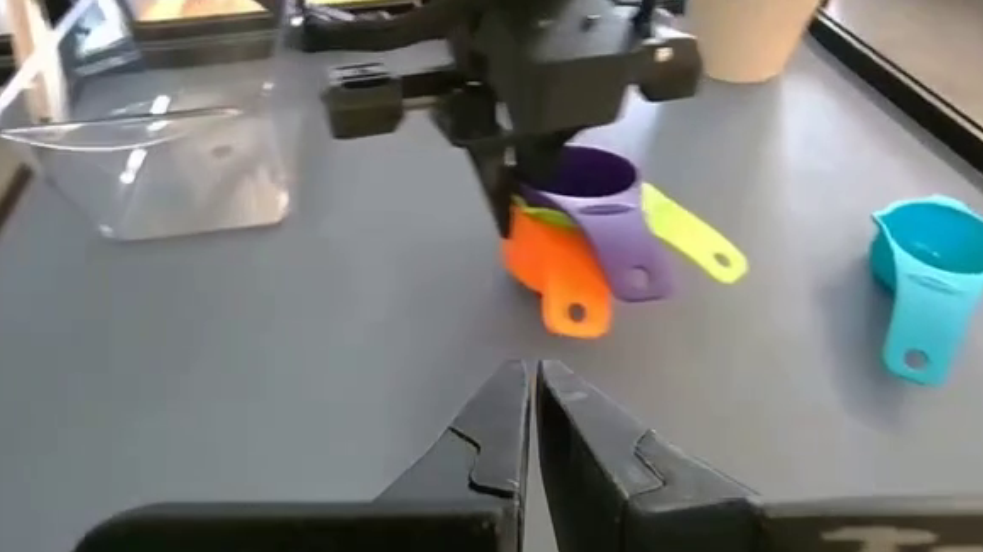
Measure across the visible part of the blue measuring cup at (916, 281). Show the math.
True size ≈ 6.2 cm
Opposite edges: (871, 256), (972, 312)
Size in the image = √((972 − 871)² + (312 − 256)²) = 115 px
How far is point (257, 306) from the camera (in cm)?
36.0
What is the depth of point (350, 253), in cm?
38.8
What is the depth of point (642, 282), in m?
0.264
